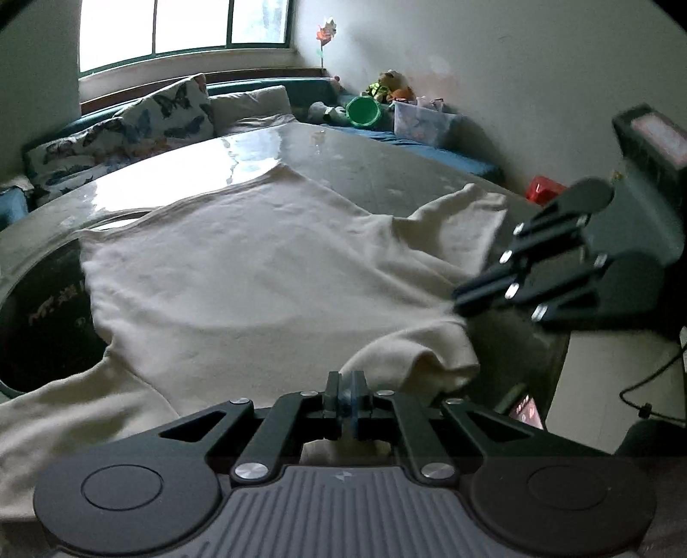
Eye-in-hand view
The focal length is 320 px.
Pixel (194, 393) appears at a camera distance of 15.5 centimetres.
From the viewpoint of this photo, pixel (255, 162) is 45.7 centimetres away.
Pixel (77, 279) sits 22.7 centimetres from the camera.
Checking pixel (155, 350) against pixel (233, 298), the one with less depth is pixel (155, 350).
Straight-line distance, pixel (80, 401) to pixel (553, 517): 22.6 centimetres.
